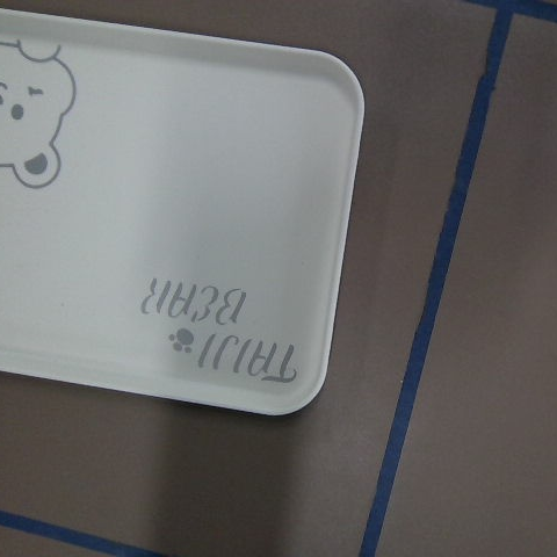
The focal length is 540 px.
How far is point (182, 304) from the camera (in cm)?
34.0
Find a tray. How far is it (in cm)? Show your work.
Pixel: (170, 171)
Edge pixels: (131, 391), (178, 33)
Apparent span = √((178 - 131)² + (391 - 33)²) = 361 px
True span ≈ 22.3 cm
Distance from the camera = focal length · true span / apparent span = 540 · 22.3 / 361 = 33.4 cm
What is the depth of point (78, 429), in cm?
35.0
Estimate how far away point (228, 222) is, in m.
0.336
